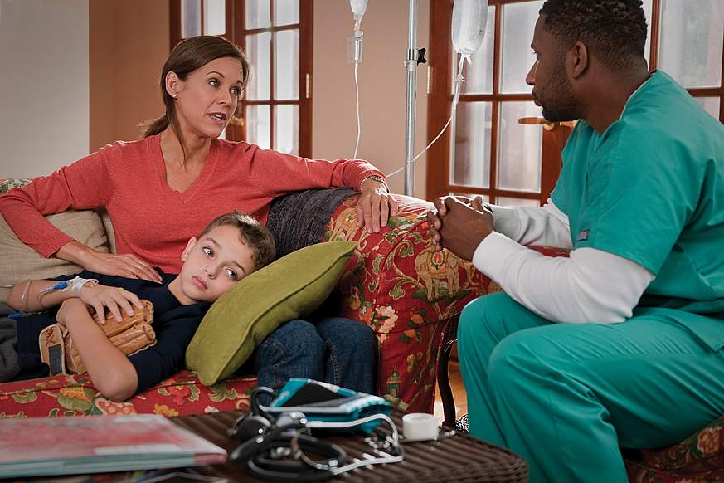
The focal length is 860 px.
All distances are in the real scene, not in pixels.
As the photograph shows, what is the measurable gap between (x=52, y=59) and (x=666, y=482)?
11.6 feet

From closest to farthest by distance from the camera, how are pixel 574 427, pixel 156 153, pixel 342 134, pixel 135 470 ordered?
pixel 135 470
pixel 574 427
pixel 156 153
pixel 342 134

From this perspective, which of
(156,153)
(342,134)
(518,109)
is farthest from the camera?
(342,134)

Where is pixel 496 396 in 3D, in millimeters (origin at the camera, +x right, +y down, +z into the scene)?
(243, 280, 1563)

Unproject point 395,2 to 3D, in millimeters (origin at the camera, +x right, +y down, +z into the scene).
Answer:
(152, -1094, 3961)

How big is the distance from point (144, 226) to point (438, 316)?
84 cm

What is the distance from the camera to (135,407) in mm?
1754

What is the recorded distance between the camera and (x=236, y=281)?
2027 millimetres

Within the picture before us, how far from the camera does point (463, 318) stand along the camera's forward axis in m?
1.78

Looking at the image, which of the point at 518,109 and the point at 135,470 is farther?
the point at 518,109

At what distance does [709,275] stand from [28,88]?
344 cm

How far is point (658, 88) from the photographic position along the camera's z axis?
155cm

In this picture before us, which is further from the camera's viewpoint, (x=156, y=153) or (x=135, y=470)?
(x=156, y=153)

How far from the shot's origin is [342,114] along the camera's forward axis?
14.3 feet

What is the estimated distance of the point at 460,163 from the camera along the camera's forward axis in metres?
3.81

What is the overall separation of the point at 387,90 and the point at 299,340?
242 cm

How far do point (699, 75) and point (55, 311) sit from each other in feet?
7.26

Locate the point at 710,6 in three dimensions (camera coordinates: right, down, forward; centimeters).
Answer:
(117, -79, 291)

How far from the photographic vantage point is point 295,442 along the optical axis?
1101 millimetres

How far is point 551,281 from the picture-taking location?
4.91 ft

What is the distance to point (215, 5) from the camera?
17.5 ft

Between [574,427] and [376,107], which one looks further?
[376,107]

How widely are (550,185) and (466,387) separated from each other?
72.6 inches
